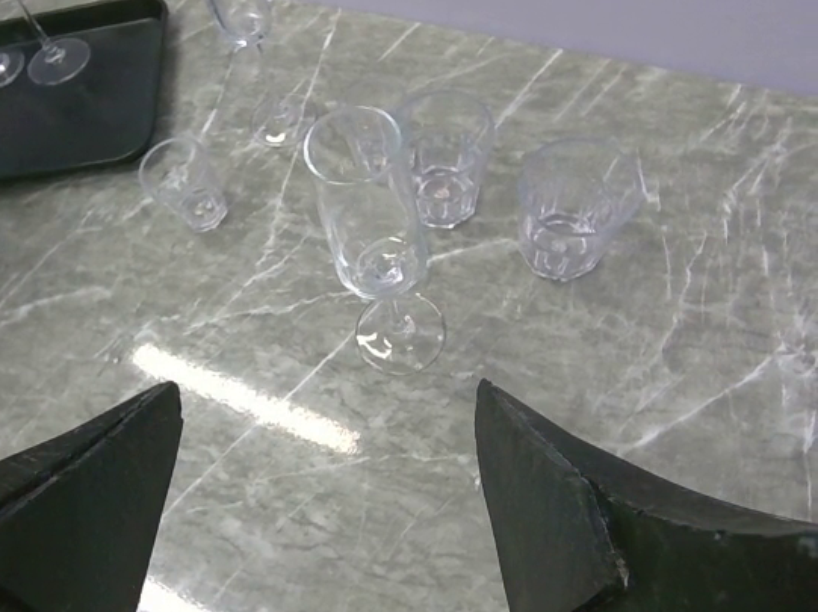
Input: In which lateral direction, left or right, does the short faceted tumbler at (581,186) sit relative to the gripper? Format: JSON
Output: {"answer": "right"}
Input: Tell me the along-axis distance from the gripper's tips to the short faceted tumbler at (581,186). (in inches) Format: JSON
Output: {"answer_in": 13.3}
